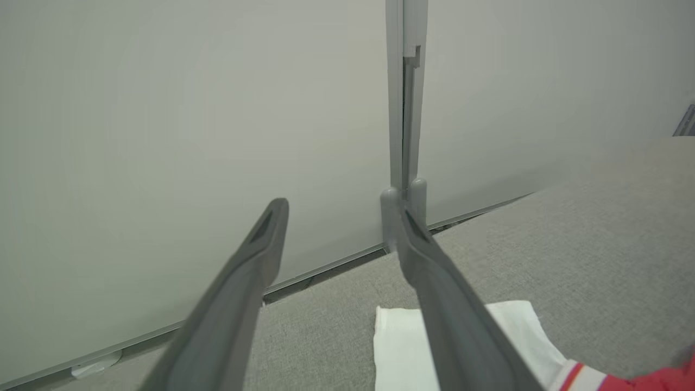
What's the camera's distance to the grey upright post @ (404,108)? (Unit: mm) A rough figure will do. -> 462mm
Camera distance of pixel (339,74)? (Unit: mm) A rough figure will do. -> 395mm
What's nearer the camera in this picture, pixel (629,361) or pixel (128,164)? -> Pixel (629,361)
